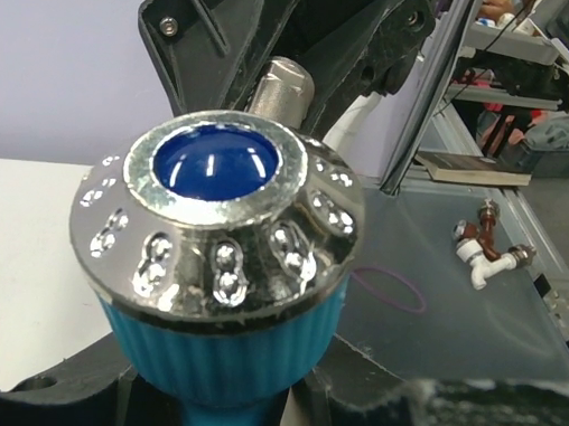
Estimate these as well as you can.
Question: What's the distance from my viewpoint to pixel x=562, y=100, in inches? Leave out the unit.
Answer: 59.4

Question: Depth estimate for pixel x=165, y=347, please. (in inches) Leave out the unit.
Answer: 2.5

Question: Distance of pixel x=234, y=93 from the lens, in inches? Leave out the unit.
Answer: 5.9

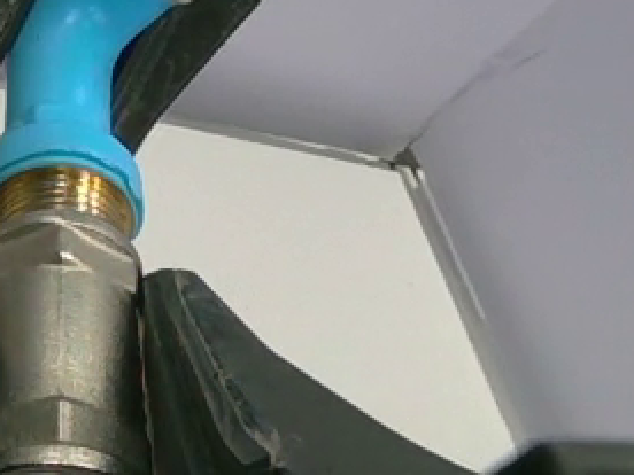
Question: What's the distance from my viewpoint to pixel x=536, y=331, in inches? Leave out the unit.
Answer: 37.2

Question: Depth estimate for pixel x=37, y=253, please. (in inches) Leave out the unit.
Answer: 5.1

Question: Distance of pixel x=467, y=427 from the lens, in inches? Leave out the unit.
Answer: 34.8

